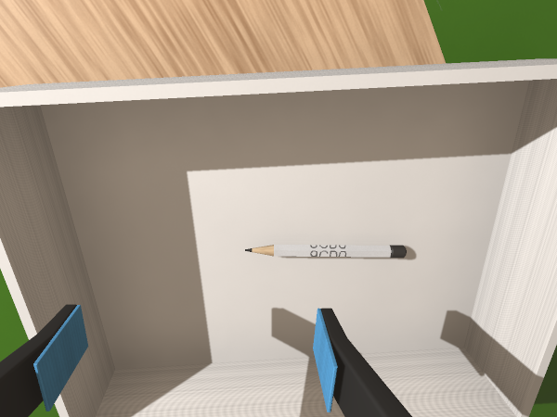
### How far in the gripper's pointing direction does point (376,109) lie beyond the fingertips? [m]
0.065 metres.

### What's the approach-axis offset to the pencil at pixel (331,250) from the fingertips? [m]
0.060 metres.

### Which is closer to the manipulator's fingertips, point (486,26) or the bin at pixel (269,176)?
The bin at pixel (269,176).

### Distance, please: fingertips to point (143,243). [m]
0.077 metres.

